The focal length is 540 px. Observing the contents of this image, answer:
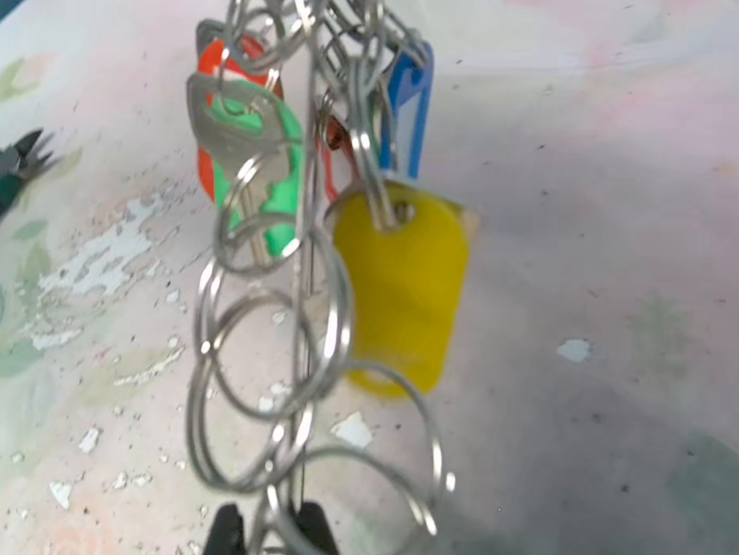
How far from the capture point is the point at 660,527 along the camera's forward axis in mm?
214

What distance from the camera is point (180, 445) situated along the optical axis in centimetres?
24.6

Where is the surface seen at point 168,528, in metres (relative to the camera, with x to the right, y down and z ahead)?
(-0.087, 0.100, 0.232)

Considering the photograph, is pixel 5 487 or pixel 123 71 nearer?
pixel 5 487

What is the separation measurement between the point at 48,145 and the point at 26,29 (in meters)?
0.177

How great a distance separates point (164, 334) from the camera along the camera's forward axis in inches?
10.77

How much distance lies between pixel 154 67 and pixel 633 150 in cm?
31.4

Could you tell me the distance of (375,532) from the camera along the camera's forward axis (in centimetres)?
22.2

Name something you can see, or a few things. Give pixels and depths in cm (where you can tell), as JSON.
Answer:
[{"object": "yellow tag", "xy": [397, 283]}, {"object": "orange tag", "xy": [209, 167]}, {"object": "counter", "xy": [730, 259], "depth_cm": 25.3}, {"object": "green tag", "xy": [283, 197]}, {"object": "blue tag", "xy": [409, 108]}]

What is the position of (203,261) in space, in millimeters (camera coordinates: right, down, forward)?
(-92, -8, 291)

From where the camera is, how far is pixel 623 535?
0.701 ft

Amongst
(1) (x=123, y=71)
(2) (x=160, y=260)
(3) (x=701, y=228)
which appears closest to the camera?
(3) (x=701, y=228)

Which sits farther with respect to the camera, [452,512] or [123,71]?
[123,71]

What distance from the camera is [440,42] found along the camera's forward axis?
0.338 m

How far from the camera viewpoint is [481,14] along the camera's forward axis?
1.126 ft

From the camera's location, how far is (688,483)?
0.717ft

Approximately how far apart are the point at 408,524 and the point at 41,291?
9.32 inches

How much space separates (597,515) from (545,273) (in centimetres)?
9.0
